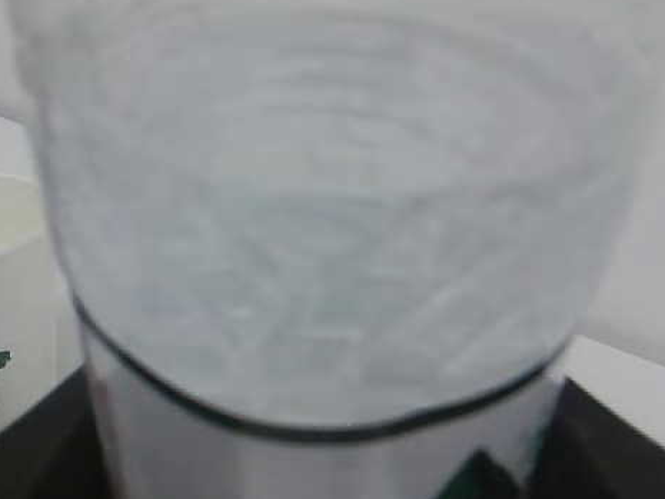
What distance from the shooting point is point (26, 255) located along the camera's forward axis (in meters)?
0.313

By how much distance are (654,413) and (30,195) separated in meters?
0.350

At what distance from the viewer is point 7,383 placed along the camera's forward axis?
33.9 cm

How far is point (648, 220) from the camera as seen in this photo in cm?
40.8

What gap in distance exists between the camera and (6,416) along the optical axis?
349 millimetres

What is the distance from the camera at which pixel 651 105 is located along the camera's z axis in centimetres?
37.4

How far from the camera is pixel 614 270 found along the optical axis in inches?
17.01

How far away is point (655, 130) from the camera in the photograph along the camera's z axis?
384mm

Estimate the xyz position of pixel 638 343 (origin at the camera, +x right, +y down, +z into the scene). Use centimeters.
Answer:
(18.9, 5.8, 44.5)

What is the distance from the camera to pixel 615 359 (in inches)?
17.25

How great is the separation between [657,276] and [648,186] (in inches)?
2.23

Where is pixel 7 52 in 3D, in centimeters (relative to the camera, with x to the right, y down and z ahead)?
(-28.7, -17.5, 61.2)

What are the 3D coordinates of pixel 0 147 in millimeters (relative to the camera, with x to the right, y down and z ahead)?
(-296, -91, 620)

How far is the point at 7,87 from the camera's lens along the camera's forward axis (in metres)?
0.635
